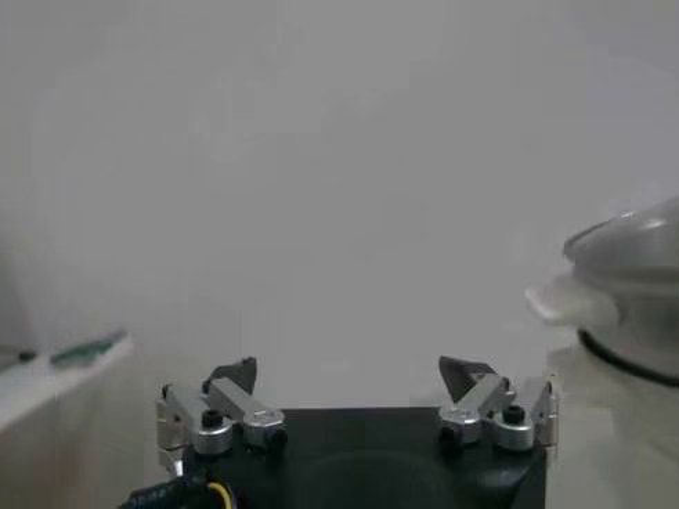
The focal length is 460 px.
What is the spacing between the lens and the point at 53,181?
67.7cm

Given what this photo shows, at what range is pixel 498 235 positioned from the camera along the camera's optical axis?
2.048 feet

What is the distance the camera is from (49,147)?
672 millimetres

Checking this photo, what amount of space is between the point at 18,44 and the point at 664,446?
0.89 meters

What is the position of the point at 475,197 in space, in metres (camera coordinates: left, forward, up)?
(-0.183, 0.622, 0.077)

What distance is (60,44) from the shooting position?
655 mm

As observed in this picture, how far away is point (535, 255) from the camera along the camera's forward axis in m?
0.62

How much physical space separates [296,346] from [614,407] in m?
0.43

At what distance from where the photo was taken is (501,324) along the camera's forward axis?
638mm

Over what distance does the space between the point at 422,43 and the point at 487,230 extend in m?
0.26

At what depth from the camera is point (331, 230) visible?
2.119ft

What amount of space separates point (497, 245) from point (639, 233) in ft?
0.72

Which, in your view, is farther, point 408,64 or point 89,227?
point 89,227

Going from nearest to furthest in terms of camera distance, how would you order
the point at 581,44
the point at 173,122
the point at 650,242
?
the point at 650,242, the point at 581,44, the point at 173,122

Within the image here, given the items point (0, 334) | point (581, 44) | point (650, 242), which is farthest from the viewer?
point (0, 334)

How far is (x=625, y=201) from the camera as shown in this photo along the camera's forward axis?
0.60 metres

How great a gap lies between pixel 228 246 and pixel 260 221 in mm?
61

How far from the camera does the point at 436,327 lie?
64.7 cm

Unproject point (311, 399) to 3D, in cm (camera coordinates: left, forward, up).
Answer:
(4.2, 67.5, -21.5)

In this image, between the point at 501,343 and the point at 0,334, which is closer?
the point at 501,343

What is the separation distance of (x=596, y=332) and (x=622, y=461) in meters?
0.11

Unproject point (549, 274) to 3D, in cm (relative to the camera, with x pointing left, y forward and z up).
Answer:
(-28.5, 62.4, -2.7)
